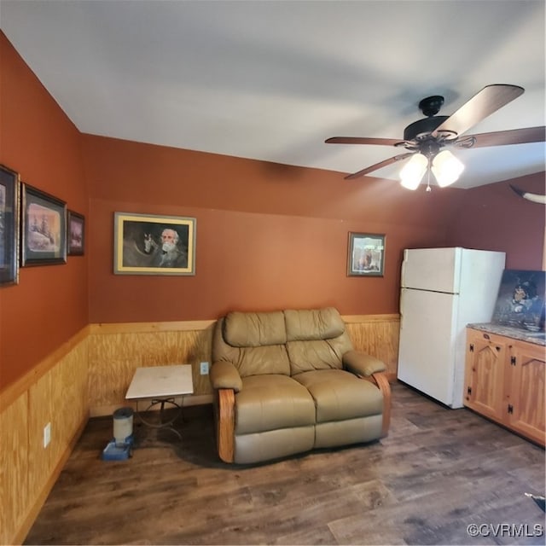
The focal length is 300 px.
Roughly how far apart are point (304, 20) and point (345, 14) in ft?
0.51

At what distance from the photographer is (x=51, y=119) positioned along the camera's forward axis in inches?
70.9

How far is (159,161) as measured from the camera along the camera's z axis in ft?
8.34

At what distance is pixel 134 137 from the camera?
2.34 m

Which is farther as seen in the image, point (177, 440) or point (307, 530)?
point (177, 440)

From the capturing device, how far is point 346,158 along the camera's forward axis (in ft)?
8.67

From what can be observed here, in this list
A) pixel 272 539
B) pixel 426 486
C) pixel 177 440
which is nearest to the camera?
pixel 272 539

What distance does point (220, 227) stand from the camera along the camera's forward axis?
9.95ft

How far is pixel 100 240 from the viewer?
271cm

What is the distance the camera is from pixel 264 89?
1.66 m

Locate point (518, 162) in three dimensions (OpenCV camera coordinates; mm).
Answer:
(2240, -1009, 2699)

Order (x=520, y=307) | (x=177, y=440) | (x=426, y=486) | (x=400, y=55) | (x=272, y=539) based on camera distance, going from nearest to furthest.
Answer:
(x=400, y=55)
(x=272, y=539)
(x=426, y=486)
(x=177, y=440)
(x=520, y=307)

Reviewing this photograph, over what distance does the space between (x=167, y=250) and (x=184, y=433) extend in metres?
1.66

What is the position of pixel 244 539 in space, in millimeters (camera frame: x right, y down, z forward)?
(-155, 1448, 1604)

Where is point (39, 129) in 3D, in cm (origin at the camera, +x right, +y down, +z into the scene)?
(-132, -81, 167)

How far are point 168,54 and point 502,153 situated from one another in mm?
2662

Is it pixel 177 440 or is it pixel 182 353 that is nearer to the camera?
pixel 177 440

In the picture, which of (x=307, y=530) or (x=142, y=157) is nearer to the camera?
(x=307, y=530)

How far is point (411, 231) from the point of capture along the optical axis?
379cm

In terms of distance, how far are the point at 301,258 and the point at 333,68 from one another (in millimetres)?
2067

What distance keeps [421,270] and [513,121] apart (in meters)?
1.75

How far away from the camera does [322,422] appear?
7.53 feet

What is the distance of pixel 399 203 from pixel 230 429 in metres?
2.96
